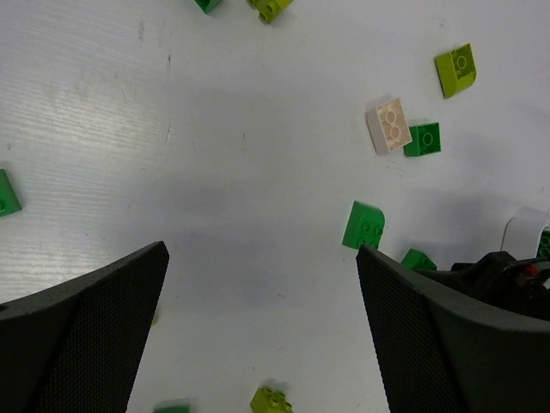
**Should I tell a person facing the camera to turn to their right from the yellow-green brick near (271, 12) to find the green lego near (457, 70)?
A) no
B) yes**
A) no

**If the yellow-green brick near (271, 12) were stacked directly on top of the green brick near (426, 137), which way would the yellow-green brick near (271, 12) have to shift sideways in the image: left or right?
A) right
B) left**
A) right

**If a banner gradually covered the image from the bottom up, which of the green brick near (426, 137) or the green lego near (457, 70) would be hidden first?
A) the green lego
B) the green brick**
B) the green brick

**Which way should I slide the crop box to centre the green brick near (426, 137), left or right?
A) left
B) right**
B) right

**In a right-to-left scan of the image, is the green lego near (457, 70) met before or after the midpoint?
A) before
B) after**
A) before

